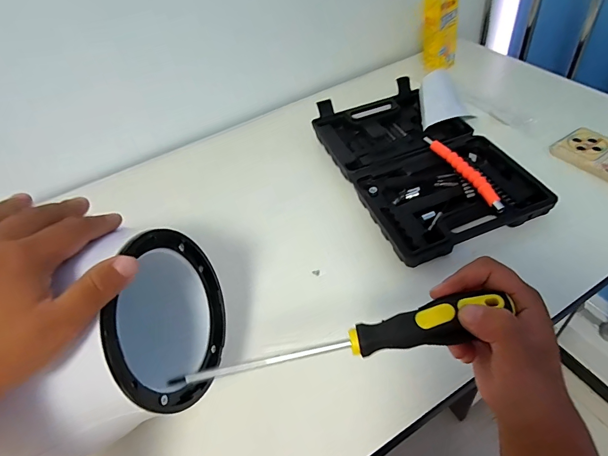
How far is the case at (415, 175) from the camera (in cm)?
54.7
